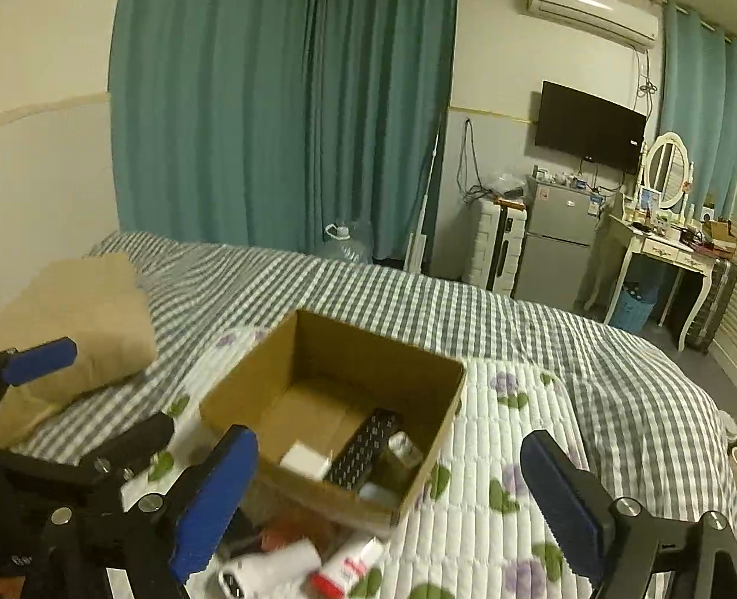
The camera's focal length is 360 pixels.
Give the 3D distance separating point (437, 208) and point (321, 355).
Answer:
Roughly 205.1 cm
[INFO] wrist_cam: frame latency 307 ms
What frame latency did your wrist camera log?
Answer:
307 ms
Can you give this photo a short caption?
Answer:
Open box on a bed in a bedroom
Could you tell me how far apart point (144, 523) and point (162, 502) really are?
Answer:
Roughly 0.8 cm
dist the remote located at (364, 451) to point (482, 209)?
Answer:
Roughly 171.2 cm
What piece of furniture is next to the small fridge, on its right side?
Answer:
A white dressing table with an oval mirror is to the right of the fridge.
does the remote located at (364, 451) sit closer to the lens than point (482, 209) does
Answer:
Yes
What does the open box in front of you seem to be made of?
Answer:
Brown cardboard
